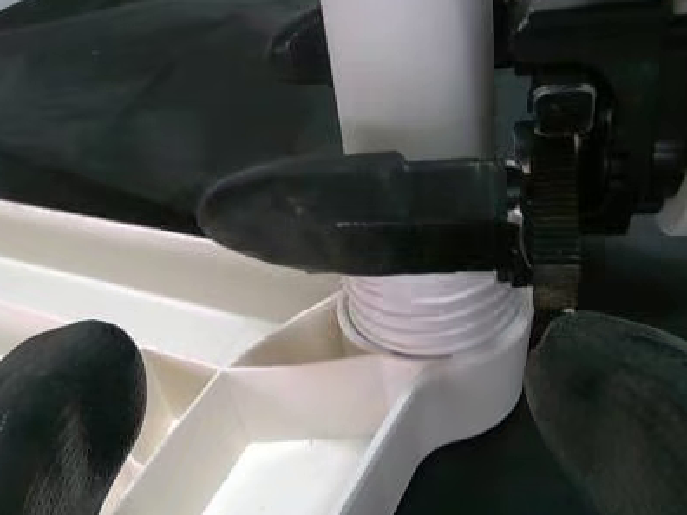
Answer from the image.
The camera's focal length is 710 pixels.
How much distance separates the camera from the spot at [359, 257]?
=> Close to 13.5 cm.
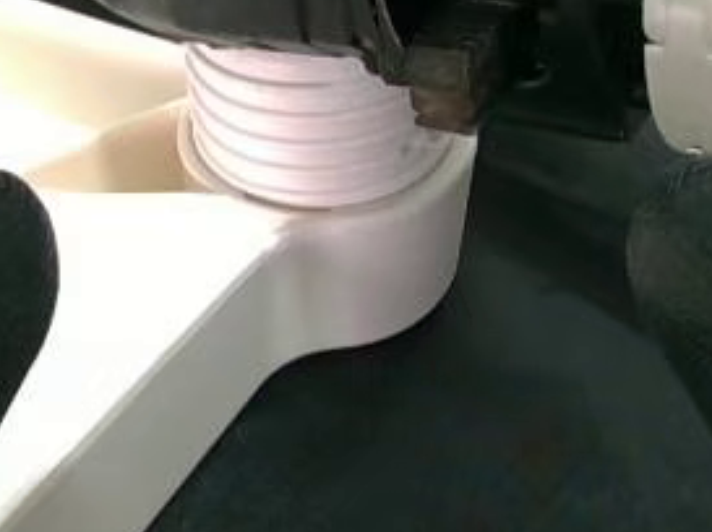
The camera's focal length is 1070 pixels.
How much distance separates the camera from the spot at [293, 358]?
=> Close to 20.9 cm.
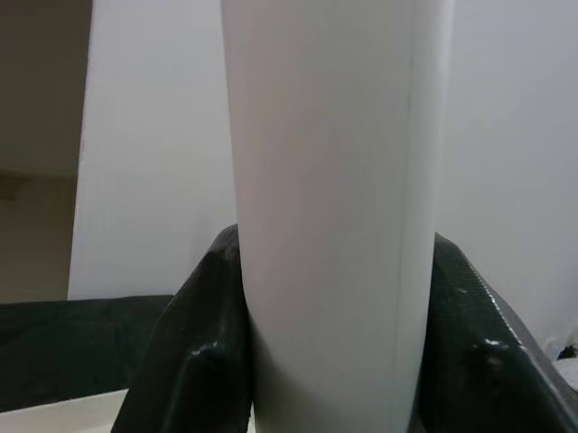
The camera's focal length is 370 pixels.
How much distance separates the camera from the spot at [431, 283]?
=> Close to 6.3 cm.
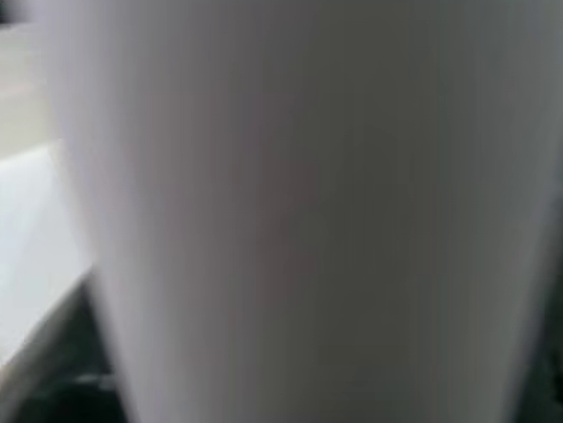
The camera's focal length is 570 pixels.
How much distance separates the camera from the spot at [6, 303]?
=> Close to 21.7 cm.
